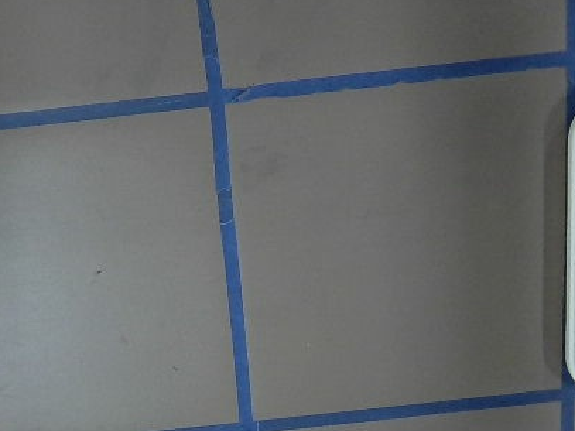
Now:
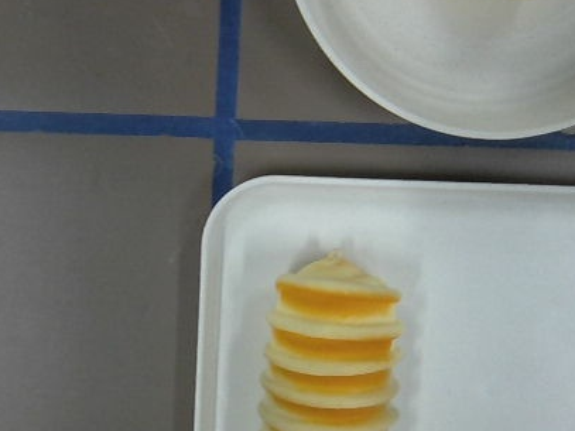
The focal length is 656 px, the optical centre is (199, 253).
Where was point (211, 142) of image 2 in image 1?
[563, 69]
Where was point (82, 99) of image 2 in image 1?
[470, 51]
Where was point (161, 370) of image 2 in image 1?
[532, 248]
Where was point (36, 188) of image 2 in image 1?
[437, 122]
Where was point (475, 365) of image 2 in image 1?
out of view
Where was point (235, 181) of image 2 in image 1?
out of view
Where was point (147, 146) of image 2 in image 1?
[518, 79]
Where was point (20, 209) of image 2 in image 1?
[426, 139]
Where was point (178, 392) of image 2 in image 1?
[545, 263]
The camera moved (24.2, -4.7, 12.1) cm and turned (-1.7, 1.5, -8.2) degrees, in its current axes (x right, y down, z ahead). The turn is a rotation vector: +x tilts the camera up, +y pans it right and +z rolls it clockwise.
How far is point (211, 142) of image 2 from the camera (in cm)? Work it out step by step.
In image 1: (563, 69)
Lens distortion: small
Corrected for the turn = (563, 69) rotated by (1.7, -1.5, 8.2) degrees = (567, 103)
Parallax in x = 567 − 211 = 356 px
Pixels from centre = 567 − 199 = 368 px
Depth = (focal length × move right − pixels from centre × move ahead) ÷ parallax = (656 × 24.2 − 368 × 12.1) ÷ 356 = (15875.2 − 4452.8) ÷ 356 = 11422.4 ÷ 356 = 32.1 cm
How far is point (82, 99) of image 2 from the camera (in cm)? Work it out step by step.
In image 1: (470, 51)
Lens distortion: small
Corrected for the turn = (470, 51) rotated by (1.7, -1.5, 8.2) degrees = (480, 71)
Parallax in x = 480 − 82 = 398 px
Pixels from centre = 480 − 199 = 281 px
Depth = (focal length × move right − pixels from centre × move ahead) ÷ parallax = (656 × 24.2 − 281 × 12.1) ÷ 398 = (15875.2 − 3400.1) ÷ 398 = 12475.1 ÷ 398 = 31.3 cm
